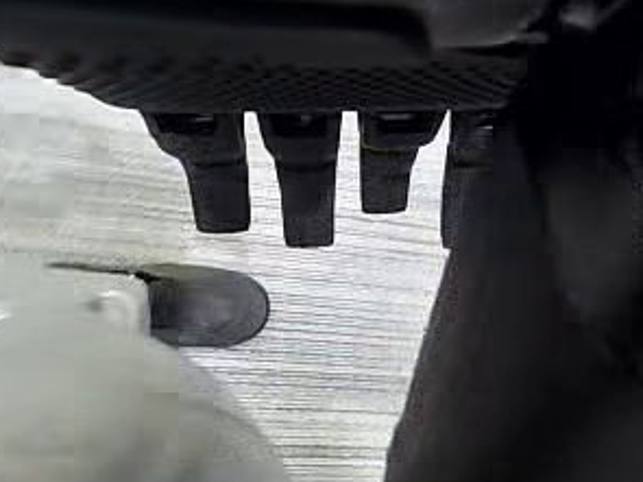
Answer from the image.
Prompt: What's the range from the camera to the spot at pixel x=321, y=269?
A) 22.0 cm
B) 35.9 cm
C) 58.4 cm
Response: C

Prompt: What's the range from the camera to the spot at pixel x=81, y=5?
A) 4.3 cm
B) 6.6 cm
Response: B

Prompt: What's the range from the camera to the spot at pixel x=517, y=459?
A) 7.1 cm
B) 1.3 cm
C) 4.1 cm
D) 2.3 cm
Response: A

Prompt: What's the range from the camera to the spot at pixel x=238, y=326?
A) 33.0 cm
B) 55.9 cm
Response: B

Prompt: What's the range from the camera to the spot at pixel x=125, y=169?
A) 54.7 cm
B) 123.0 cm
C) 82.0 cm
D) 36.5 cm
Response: A

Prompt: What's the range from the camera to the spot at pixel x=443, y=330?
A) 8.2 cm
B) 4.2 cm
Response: A

